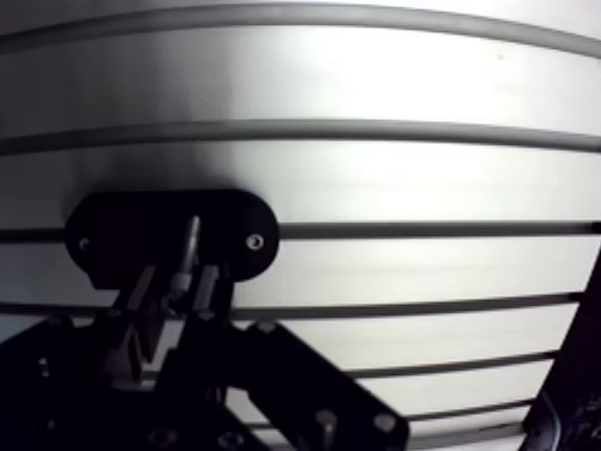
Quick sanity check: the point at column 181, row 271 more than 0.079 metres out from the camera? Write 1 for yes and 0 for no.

1

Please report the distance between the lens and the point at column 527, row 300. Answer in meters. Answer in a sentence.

The point at column 527, row 300 sits about 0.257 metres away.

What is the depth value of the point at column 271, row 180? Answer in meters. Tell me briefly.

0.205 metres from the camera.

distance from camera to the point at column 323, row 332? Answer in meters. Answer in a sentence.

That's 0.250 metres.

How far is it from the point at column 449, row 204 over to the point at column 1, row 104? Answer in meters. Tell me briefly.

Around 0.219 metres.

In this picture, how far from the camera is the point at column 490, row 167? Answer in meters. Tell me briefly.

Depth: 0.209 metres.

